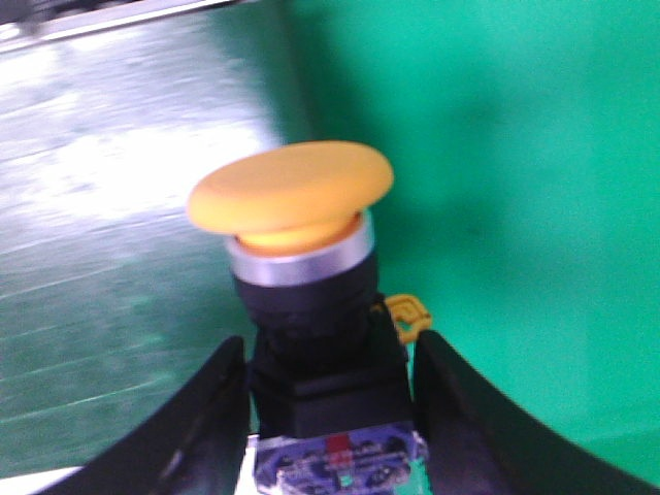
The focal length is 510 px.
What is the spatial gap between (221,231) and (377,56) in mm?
158

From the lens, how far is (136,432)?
7.4cm

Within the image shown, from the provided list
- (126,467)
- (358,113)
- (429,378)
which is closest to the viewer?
(126,467)

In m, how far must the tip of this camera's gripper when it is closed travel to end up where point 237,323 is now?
0.078

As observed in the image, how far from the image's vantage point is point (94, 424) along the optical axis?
19.1cm

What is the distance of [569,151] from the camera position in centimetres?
23.3

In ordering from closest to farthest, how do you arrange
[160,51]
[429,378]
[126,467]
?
[126,467], [429,378], [160,51]

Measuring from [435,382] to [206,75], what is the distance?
0.125 metres

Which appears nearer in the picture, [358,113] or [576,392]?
[358,113]

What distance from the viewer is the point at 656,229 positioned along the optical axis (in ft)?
0.801

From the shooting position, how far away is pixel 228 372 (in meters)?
0.095

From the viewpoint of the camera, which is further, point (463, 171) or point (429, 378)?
point (463, 171)

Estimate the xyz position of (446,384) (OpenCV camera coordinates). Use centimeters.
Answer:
(2.0, 2.5, 8.6)

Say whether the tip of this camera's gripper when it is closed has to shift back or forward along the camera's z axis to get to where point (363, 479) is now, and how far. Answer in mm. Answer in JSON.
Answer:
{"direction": "back", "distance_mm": 21}

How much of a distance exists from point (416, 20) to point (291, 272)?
168 mm

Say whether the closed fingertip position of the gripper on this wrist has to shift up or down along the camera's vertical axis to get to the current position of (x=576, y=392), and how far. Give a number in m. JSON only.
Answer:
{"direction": "down", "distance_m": 0.048}

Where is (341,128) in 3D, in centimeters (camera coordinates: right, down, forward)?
(0.7, -4.8, 22.7)

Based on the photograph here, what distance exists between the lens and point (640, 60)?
0.734ft

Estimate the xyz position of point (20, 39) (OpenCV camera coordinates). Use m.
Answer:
(-0.099, -0.063, 0.166)

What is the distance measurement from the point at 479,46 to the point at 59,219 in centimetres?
18.0

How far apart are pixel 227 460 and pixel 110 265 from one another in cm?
13.0

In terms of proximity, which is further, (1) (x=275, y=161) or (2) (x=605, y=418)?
(2) (x=605, y=418)

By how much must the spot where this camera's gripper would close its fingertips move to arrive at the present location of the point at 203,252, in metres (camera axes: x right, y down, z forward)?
(-0.047, -0.026, 0.064)

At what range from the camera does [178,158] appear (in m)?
0.173

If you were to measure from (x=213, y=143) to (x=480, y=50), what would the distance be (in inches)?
4.90

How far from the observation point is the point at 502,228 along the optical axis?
0.790 feet

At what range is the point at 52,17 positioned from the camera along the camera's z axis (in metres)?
0.169
